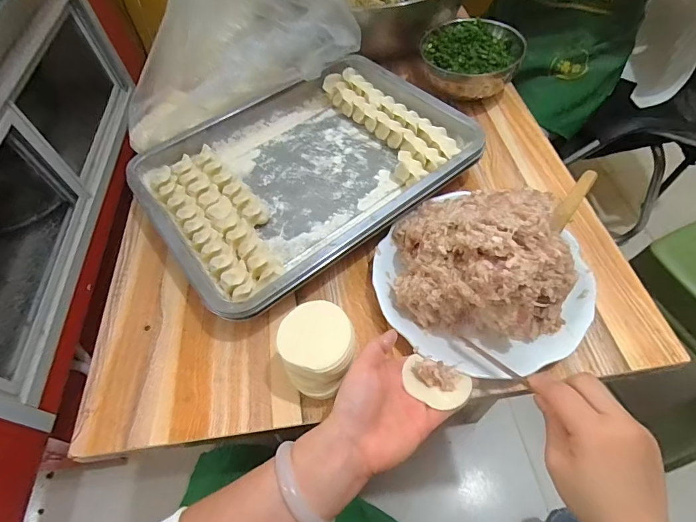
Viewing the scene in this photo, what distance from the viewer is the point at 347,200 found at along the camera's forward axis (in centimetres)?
49.9

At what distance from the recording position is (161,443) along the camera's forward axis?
385mm

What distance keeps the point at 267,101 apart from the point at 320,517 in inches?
20.56

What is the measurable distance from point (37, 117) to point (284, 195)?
0.778 m

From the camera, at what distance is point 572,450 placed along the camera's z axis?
0.272m

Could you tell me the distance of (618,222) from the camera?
4.144 feet

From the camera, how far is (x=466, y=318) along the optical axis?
400 millimetres

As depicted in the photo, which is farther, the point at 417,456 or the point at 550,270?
the point at 417,456

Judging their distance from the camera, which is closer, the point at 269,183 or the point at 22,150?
the point at 269,183

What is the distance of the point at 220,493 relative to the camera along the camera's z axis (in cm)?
31.0

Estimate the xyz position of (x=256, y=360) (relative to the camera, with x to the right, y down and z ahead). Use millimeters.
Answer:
(-97, 106, 416)

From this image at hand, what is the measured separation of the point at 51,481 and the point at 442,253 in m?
1.290

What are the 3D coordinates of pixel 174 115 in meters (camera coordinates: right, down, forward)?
(-0.247, -0.207, 0.561)

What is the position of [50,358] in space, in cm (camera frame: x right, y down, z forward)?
(-56.9, 18.6, 75.3)

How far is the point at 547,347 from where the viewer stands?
376 millimetres

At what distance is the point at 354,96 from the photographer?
575 mm

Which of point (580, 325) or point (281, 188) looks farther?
point (281, 188)

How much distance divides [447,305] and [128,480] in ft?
3.832

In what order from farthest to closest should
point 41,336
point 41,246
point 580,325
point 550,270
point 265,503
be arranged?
point 41,246 > point 41,336 > point 580,325 > point 550,270 > point 265,503

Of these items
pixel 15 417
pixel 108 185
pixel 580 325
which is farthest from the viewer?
pixel 108 185

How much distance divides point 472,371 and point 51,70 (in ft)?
3.776

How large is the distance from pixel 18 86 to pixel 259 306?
867mm

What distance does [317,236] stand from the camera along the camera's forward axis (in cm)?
47.4
